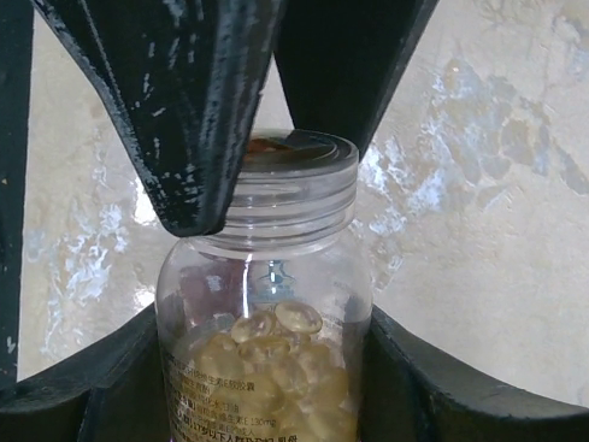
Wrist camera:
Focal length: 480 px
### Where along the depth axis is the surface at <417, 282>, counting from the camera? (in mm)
273 millimetres.

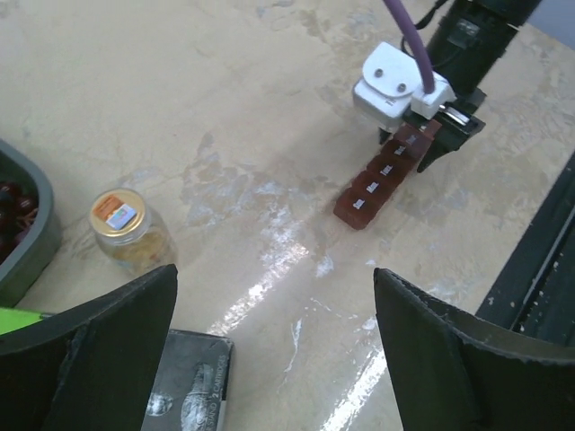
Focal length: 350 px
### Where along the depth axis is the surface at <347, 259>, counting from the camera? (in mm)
350 millimetres.

